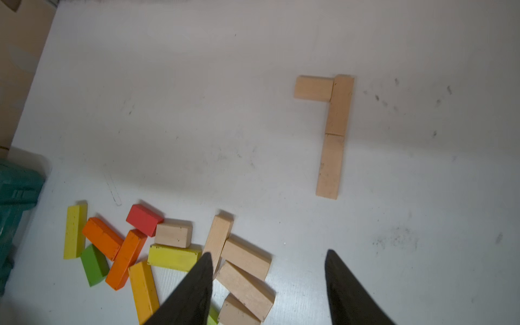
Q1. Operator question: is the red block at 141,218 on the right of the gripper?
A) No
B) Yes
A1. A) No

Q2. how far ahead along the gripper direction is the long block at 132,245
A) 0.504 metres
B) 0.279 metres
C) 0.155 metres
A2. C) 0.155 metres

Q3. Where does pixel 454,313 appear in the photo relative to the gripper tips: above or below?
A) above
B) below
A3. B) below

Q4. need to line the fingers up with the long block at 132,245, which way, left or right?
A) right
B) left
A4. B) left

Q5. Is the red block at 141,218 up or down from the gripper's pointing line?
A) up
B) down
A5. B) down

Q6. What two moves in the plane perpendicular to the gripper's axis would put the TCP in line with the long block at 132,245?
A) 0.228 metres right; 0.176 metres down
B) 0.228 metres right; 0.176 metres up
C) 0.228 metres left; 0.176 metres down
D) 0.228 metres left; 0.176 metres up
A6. C) 0.228 metres left; 0.176 metres down

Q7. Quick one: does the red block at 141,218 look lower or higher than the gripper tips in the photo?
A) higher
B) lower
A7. A) higher

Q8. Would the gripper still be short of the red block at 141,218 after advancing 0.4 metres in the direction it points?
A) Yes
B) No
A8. B) No

